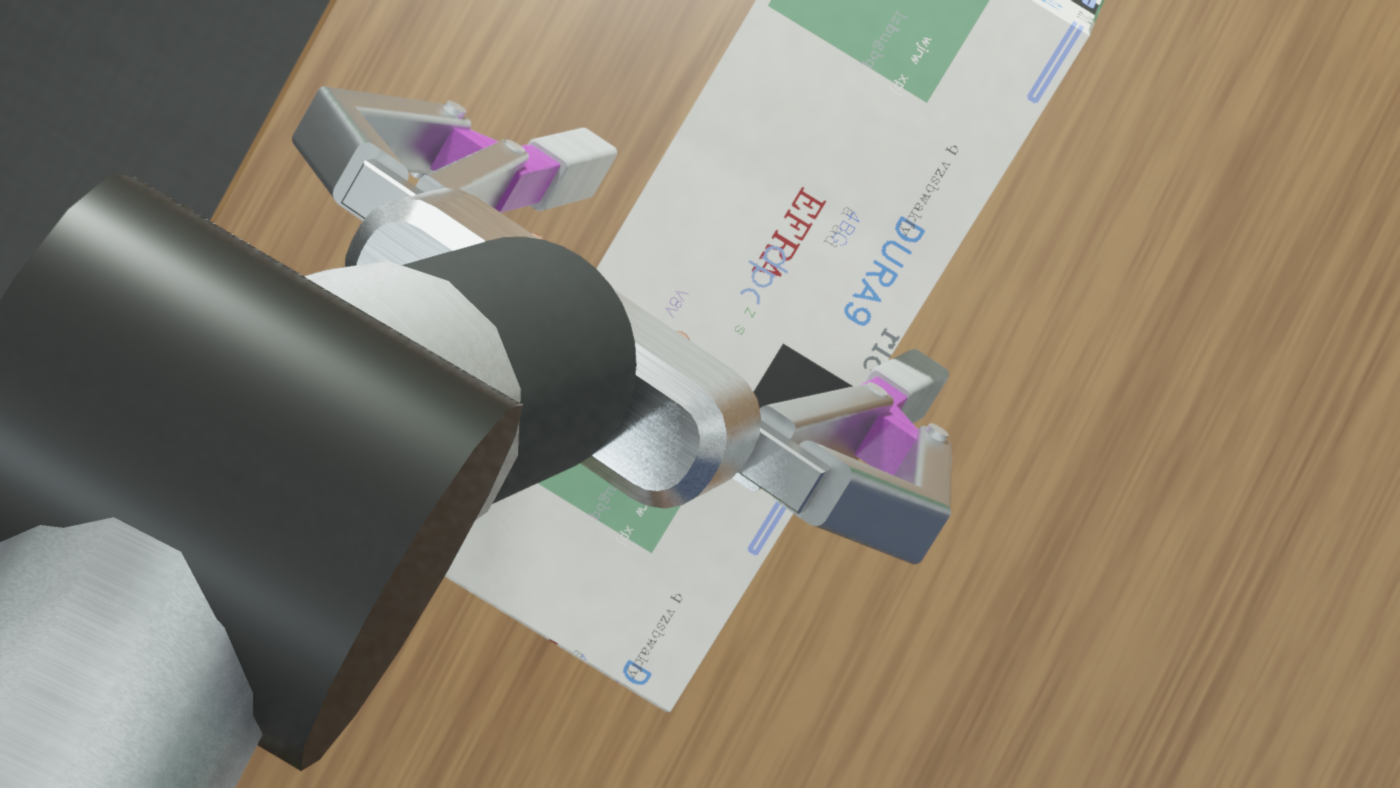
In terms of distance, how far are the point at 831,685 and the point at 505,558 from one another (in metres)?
0.301

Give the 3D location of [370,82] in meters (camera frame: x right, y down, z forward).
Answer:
(-0.095, -0.090, 1.240)

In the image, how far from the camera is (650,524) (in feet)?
3.018

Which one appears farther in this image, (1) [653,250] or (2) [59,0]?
(2) [59,0]

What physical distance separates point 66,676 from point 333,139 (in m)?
0.244

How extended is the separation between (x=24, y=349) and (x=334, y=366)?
4.5cm

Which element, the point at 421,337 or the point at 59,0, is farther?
the point at 59,0

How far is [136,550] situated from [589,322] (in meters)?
0.155

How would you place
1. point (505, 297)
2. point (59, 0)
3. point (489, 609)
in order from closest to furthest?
point (505, 297)
point (489, 609)
point (59, 0)

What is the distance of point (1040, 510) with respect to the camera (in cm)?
122.1

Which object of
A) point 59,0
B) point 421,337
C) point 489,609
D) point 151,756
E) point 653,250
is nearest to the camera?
point 151,756

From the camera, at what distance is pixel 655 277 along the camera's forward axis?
0.908 metres

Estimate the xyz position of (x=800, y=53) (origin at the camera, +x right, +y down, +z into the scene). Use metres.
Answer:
(0.021, -0.071, 0.892)

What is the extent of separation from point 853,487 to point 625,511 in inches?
4.50

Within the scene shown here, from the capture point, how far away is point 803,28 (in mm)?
891

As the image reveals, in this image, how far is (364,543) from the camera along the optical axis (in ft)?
2.040

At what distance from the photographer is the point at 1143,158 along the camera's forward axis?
1239mm

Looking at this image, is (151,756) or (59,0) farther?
(59,0)

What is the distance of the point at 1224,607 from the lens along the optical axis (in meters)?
1.217

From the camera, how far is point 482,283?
73.5 cm

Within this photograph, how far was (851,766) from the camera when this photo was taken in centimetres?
120.9

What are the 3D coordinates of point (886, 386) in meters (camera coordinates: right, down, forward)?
(0.038, -0.002, 0.887)

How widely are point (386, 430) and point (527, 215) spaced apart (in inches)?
23.94
